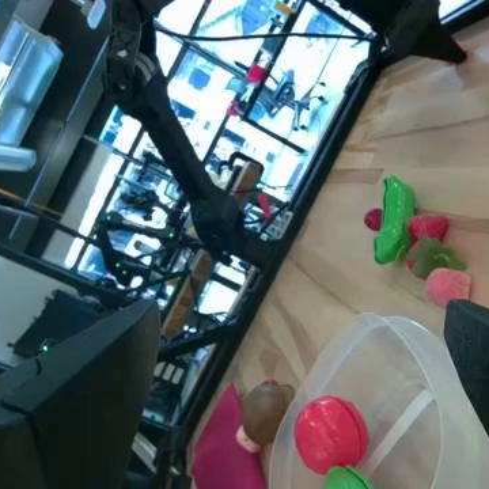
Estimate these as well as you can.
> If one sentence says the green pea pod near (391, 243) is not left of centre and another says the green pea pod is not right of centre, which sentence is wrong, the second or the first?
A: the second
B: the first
A
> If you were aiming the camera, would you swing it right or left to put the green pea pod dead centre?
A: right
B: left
A
